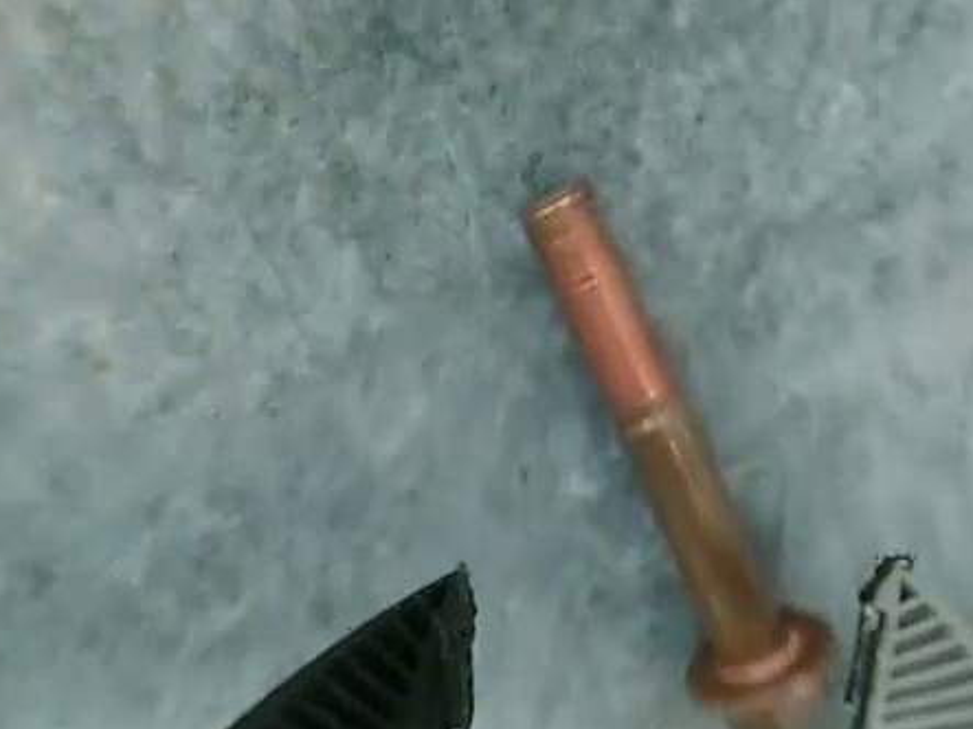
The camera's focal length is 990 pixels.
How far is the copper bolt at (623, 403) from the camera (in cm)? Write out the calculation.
Actual span ≈ 7.7 cm
Endpoints: (525, 220), (795, 723)
Span in the image = √((795 − 525)² + (723 − 220)²) = 571 px
Depth = focal length × actual span / span in the image = 990 × 7.7 / 571 = 13.4 cm
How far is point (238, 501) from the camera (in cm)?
14.3
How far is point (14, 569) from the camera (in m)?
0.15
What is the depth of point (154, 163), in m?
0.13
